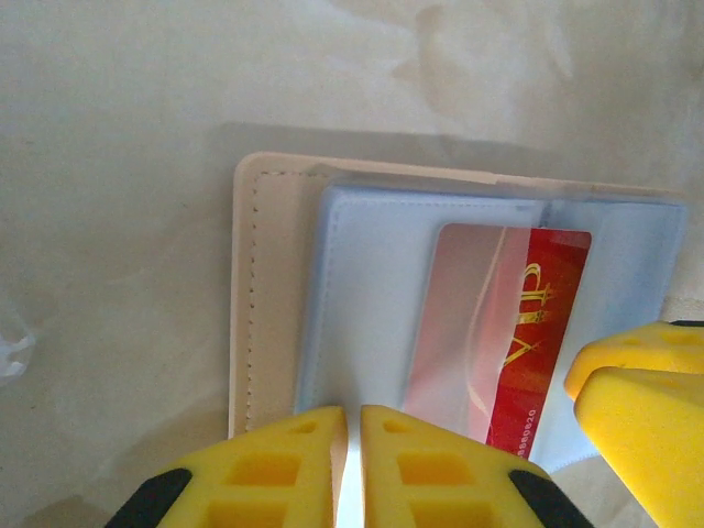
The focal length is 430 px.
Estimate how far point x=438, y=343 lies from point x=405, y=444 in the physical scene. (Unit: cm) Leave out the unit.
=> 3.6
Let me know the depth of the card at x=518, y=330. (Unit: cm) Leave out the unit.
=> 11.7
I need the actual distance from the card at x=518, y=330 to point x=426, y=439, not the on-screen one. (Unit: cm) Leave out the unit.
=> 5.6
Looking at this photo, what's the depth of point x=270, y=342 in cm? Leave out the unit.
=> 8.5
